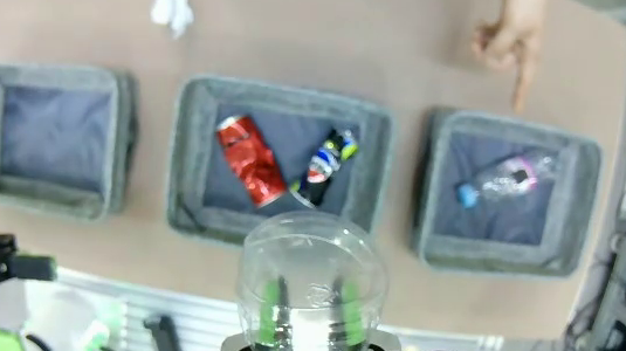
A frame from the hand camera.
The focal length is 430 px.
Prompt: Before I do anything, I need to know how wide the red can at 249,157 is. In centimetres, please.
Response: 6.0 cm.

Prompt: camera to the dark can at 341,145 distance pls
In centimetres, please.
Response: 56.3 cm.

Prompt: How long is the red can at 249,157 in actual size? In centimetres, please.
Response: 12.8 cm.

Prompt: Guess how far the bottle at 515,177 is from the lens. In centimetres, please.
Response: 55.5 cm.

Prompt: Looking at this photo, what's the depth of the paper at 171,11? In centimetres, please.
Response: 55.3 cm.

